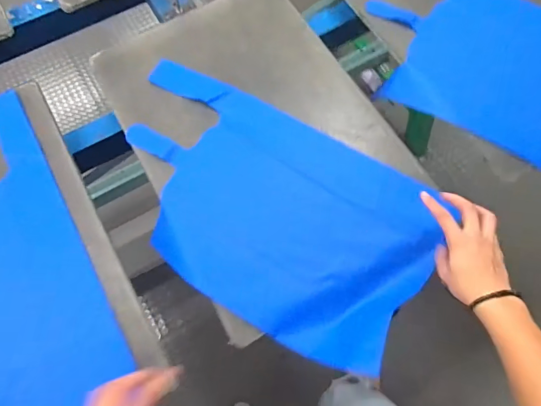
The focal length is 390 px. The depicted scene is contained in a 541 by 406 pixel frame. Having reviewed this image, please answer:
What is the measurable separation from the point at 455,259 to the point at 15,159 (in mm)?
727

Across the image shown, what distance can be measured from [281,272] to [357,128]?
0.286 m

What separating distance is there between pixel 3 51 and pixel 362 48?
112.1 centimetres

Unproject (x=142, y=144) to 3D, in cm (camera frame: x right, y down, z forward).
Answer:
(-22.1, -10.0, 67.6)

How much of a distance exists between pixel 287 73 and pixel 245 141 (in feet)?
0.539

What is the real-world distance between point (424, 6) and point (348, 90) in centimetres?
30.2

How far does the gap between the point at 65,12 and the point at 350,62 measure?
98.7cm

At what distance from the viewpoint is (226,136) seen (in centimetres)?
69.2

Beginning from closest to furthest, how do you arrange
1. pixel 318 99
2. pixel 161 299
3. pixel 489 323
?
pixel 489 323 < pixel 318 99 < pixel 161 299

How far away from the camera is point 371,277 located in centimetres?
59.7

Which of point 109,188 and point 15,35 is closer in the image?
point 15,35

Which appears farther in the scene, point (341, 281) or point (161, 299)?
point (161, 299)

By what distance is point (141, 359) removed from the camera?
0.553m

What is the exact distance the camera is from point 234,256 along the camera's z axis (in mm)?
647

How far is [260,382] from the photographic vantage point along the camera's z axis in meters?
1.024

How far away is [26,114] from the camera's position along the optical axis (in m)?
0.705

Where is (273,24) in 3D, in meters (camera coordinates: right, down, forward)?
(0.005, -0.350, 0.773)

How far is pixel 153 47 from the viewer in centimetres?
74.8

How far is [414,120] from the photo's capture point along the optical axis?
1.534 meters

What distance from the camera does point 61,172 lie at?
26.44 inches

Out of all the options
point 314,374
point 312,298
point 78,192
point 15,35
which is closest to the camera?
point 312,298

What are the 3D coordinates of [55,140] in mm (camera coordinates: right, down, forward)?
(-384, -112, 702)

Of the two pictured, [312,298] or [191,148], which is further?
[191,148]
